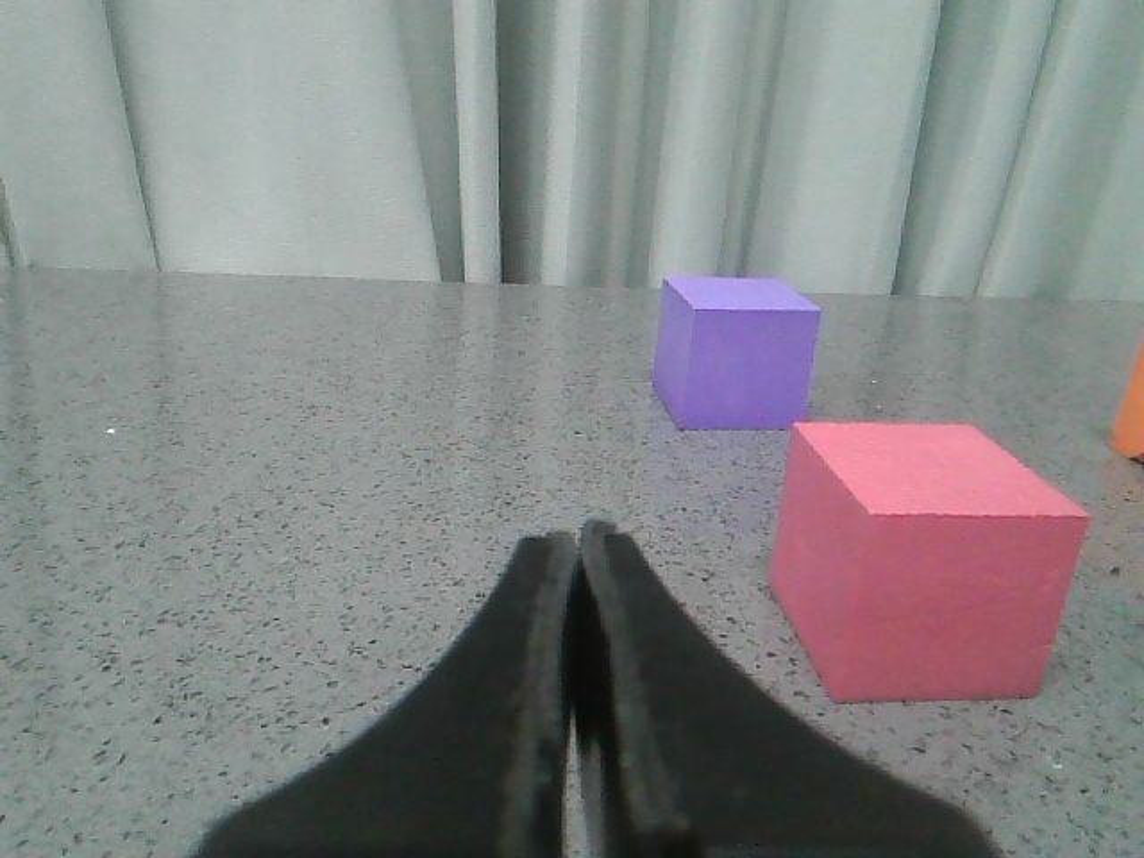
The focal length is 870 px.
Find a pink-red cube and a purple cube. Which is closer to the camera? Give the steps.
Pink-red cube: pixel (923, 563), depth: about 22.8 cm
Purple cube: pixel (737, 335), depth: about 39.8 cm
Compare the depths: 22.8 < 39.8
Closer: pink-red cube
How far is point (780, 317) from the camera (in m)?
0.397
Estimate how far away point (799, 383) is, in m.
0.412
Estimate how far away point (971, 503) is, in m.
0.230
